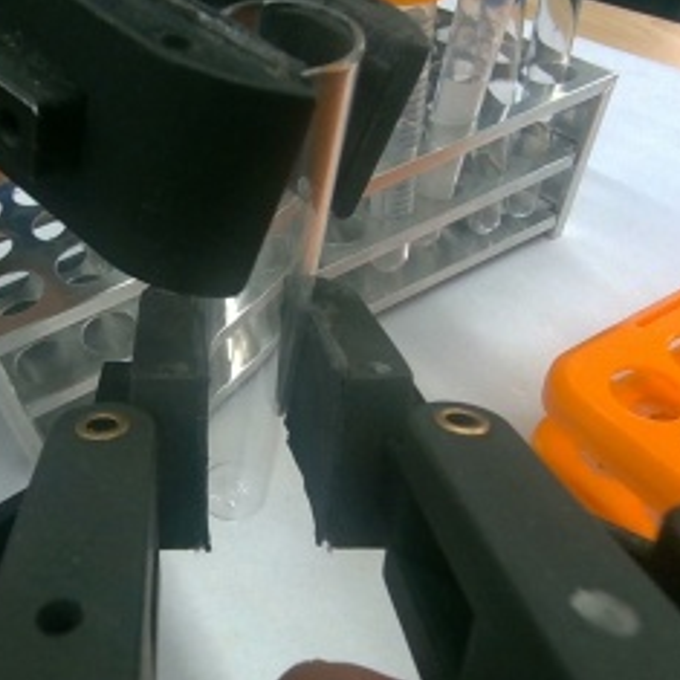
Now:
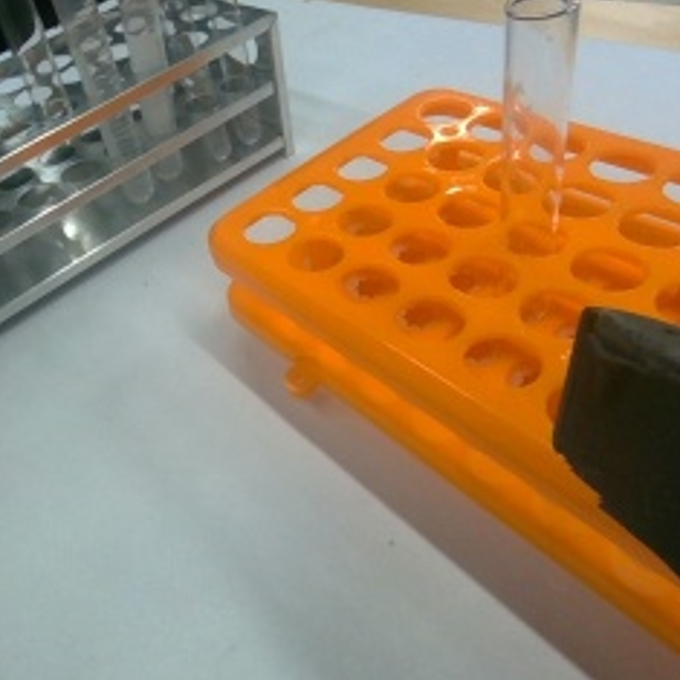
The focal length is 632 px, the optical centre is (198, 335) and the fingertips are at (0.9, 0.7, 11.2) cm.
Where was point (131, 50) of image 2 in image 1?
[441, 102]
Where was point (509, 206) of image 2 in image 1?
out of view
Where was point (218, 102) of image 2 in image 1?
[506, 172]
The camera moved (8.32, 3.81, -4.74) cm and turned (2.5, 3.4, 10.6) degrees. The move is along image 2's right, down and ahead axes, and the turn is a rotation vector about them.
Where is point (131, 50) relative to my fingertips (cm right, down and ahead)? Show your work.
In image 1: (441, 102)
Lens distortion: small
Without the rotation = (441, 102) rotated by (-2.5, -3.4, -10.6) degrees = (353, 101)
Parallax in x = 353 - 131 = 222 px
Pixels from centre = 353 - 198 = 155 px
Depth = (focal length * move right - pixels from centre * move ahead) / parallax = (632 * 8.32 - 155 * (-4.74)) / 222 = (5258.24 - (-734.7)) / 222 = 5992.94 / 222 = 27.0 cm
Right of the camera = (x - centre x) * depth / focal length = (131 - 198) * 27.0 / 632 = -2.9 cm
Down from the camera = (y - centre y) * depth / focal length = (50 - 335) * 27.0 / 632 = -12.2 cm
From the fingertips = (right, down, depth) - fingertips = (-2.9, -12.2, 27.0) - (0.9, 0.7, 11.2) = (-3.8, -12.9, 15.8) cm
Between the fingers? no
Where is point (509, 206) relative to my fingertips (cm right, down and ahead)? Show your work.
In image 1: out of view, so can't triangulate
Depth by eye ~ 18.3 cm
Right of the camera = (x - centre x) * depth / focal length = (509 - 198) * 18.3 / 632 = 9.0 cm
Down from the camera = (y - centre y) * depth / focal length = (206 - 335) * 18.3 / 632 = -3.7 cm
From the fingertips = (right, down, depth) - fingertips = (9.0, -3.7, 18.3) - (0.9, 0.7, 11.2) = (8.1, -4.4, 7.1) cm
Between the fingers? no
